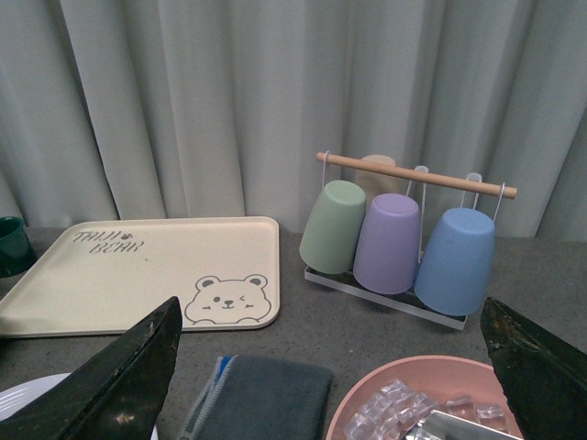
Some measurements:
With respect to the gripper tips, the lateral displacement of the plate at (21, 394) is 0.272 metres to the left.
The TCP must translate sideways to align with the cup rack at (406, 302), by 0.140 metres to the right.
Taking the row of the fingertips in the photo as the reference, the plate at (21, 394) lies below it.
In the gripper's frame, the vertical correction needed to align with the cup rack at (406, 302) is 0.260 metres down.
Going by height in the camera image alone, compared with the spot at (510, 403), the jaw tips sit higher.
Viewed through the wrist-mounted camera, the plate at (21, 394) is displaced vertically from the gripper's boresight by 0.249 metres down.
